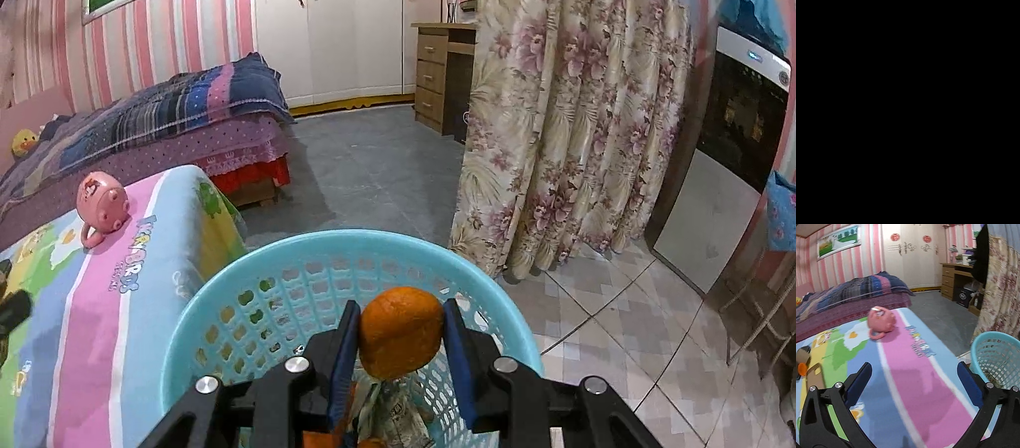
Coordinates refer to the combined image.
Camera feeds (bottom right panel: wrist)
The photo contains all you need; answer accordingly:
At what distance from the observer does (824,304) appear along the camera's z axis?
0.827 meters

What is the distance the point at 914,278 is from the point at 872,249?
1.456 meters

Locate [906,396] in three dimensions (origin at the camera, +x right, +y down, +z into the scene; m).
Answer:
(-0.005, 0.113, 0.177)

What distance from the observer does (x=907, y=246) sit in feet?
5.700

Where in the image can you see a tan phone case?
[815, 376]

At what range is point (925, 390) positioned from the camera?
0.595 feet

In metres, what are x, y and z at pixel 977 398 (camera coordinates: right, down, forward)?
(0.052, 0.048, 0.058)

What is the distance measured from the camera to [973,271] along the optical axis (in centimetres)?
103.2

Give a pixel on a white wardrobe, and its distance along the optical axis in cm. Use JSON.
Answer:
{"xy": [913, 258], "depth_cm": 195.1}

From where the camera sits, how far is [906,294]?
1005 millimetres

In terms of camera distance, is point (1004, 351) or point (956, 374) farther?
point (1004, 351)

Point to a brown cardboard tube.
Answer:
(801,355)

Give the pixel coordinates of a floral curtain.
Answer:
(1005, 292)

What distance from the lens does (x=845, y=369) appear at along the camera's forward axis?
0.749ft

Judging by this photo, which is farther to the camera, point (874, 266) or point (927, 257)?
point (874, 266)

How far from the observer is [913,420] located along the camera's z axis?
139 millimetres

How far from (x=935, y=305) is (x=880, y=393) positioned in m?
1.757

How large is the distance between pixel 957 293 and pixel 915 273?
1119 millimetres

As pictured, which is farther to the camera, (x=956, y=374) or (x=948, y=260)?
(x=948, y=260)

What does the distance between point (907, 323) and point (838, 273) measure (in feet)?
9.802

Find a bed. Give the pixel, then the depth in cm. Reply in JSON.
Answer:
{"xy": [853, 292], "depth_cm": 89.3}

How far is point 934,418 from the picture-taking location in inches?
5.38

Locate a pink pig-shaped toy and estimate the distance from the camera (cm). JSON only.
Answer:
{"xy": [881, 322], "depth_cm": 29.8}
